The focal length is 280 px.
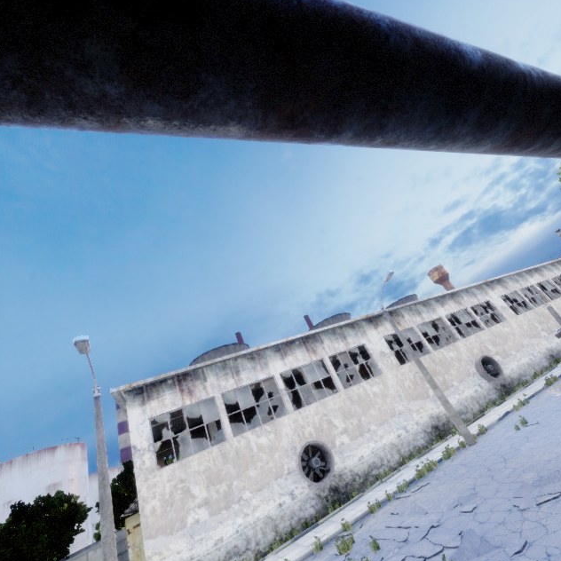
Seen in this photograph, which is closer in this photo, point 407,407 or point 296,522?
point 296,522

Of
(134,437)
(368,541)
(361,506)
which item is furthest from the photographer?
(134,437)

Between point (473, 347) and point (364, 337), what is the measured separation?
11.2m

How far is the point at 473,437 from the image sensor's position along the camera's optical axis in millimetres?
15455

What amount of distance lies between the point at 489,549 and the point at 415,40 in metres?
10.1

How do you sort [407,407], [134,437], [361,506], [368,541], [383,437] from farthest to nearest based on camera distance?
[407,407], [383,437], [134,437], [361,506], [368,541]

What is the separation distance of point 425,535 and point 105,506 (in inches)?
420

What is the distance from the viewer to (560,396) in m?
16.4

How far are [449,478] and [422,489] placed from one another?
4.22 ft

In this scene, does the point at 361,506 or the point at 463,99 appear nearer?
the point at 463,99

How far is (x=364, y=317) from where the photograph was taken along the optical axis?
23920 millimetres

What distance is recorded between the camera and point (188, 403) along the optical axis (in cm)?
1684

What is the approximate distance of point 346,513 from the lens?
14.3 meters

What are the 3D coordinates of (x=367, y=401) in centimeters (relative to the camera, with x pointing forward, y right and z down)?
(1997, 616, 852)

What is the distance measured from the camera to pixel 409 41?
4.22 feet

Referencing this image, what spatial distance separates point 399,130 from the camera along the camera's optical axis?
152cm

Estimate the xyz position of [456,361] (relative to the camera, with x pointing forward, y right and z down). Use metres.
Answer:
(24.34, 15.14, 6.97)

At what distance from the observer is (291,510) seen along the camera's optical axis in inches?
595

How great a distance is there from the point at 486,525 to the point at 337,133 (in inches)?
433

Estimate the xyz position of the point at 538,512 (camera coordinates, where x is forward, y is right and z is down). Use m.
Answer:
(7.14, 6.49, 5.84)

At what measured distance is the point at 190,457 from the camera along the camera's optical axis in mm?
15312

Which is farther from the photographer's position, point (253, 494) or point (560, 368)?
point (560, 368)

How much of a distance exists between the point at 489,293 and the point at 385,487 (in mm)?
25790
